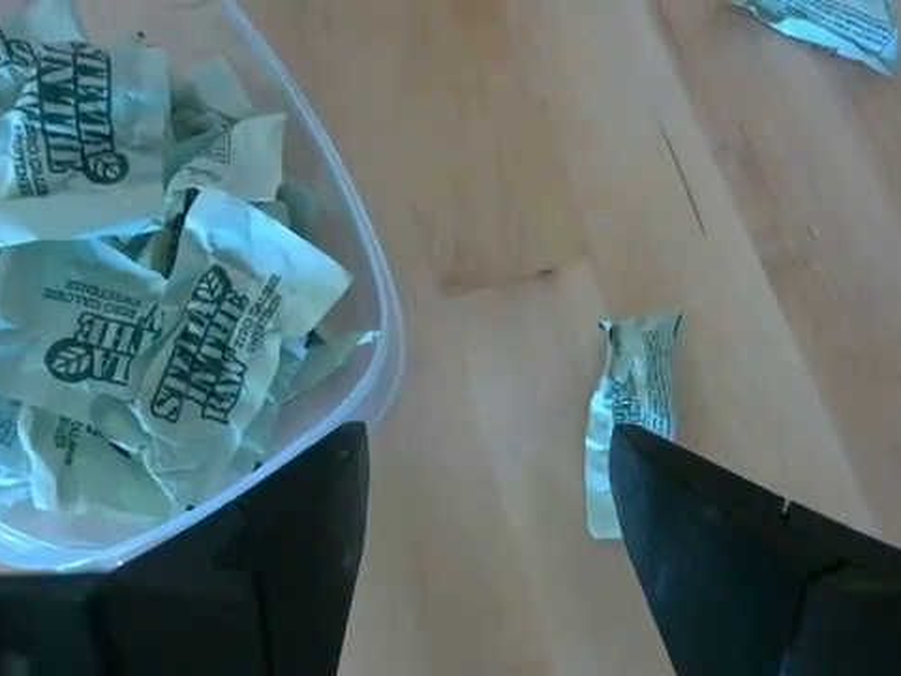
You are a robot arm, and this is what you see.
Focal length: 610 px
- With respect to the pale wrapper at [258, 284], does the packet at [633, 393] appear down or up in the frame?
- Down.
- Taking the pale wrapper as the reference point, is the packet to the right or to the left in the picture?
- Right.
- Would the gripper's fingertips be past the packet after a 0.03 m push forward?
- No.
